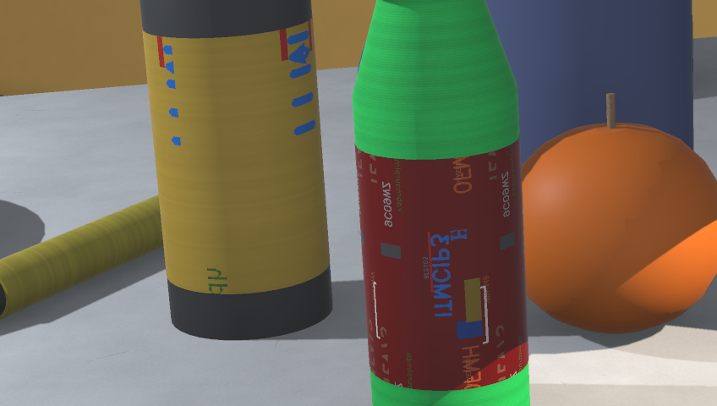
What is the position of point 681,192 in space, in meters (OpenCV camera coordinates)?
(0.091, -0.003, 0.497)

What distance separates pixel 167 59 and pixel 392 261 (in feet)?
0.377

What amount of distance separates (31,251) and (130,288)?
0.118ft

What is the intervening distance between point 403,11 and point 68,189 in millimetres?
322

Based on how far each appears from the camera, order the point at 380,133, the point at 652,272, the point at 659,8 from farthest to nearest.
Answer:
the point at 659,8 → the point at 652,272 → the point at 380,133

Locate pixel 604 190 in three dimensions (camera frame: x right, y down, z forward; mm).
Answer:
(69, -3, 494)

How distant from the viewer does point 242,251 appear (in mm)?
531

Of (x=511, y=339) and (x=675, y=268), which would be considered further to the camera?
(x=675, y=268)

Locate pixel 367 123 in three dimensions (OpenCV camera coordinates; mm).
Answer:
(2, -20, 441)

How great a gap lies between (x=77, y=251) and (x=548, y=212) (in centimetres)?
17.5

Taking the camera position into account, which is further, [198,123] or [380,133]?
[198,123]

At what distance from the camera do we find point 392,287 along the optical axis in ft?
1.470

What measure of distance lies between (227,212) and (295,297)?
35 mm

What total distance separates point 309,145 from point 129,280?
0.102 m

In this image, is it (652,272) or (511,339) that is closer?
(511,339)

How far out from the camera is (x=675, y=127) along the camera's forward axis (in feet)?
1.935

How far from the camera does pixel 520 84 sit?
0.576 m

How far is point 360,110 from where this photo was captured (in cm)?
44.3

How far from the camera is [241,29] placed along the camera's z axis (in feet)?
1.683

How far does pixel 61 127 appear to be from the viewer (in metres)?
0.834

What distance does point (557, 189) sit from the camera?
1.640 feet

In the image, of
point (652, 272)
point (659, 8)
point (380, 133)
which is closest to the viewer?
point (380, 133)

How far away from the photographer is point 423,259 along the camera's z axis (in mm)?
442
